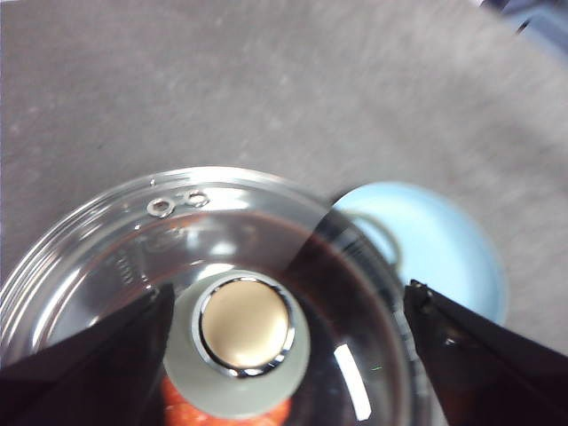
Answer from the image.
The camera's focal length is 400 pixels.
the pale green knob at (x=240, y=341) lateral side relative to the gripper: left
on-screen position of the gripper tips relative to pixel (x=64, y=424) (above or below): above
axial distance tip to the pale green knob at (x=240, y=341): 3.0 centimeters
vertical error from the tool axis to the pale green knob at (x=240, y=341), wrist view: down: 4.2 centimeters
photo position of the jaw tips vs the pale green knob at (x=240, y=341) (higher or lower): higher
